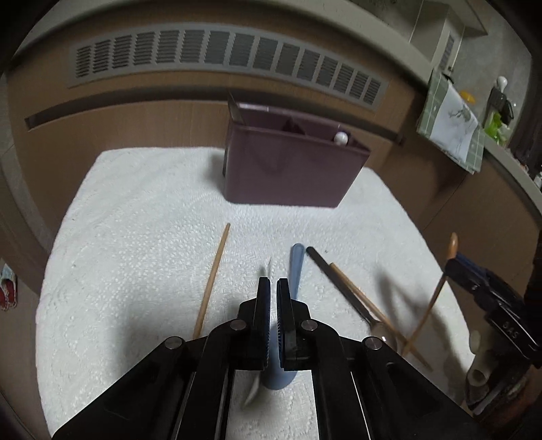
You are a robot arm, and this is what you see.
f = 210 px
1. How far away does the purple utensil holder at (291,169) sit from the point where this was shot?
9.5 inches.
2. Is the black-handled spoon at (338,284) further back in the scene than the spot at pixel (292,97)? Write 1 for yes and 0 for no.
0
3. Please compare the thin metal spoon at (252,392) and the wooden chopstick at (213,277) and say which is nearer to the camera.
The thin metal spoon.
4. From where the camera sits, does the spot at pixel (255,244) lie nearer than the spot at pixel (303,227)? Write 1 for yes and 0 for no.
1
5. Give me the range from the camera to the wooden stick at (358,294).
8.5 inches.
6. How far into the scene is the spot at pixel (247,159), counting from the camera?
8.6 inches.
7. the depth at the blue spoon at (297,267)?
8.7 inches.
